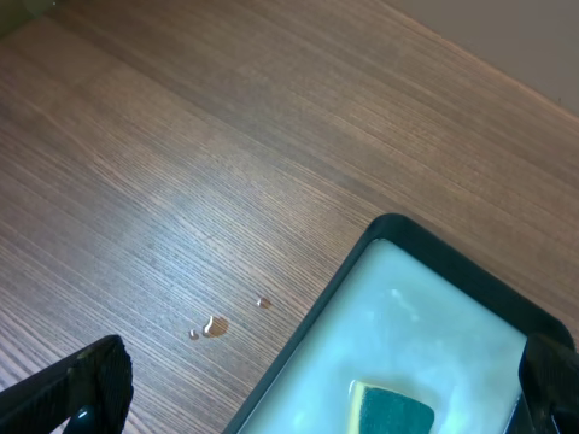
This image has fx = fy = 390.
Query: What horizontal-and-vertical displacement aligns the gripper with the green sponge at <386, 414>?
Result: Right: 4.2 cm / down: 16.8 cm.
Query: left or right for the wet small tray at <415, 326>
Result: Right.
Query: 32 cm forward along the gripper axis — would that still leave it short of the wet small tray at <415, 326>? (Y/N)
Result: N.
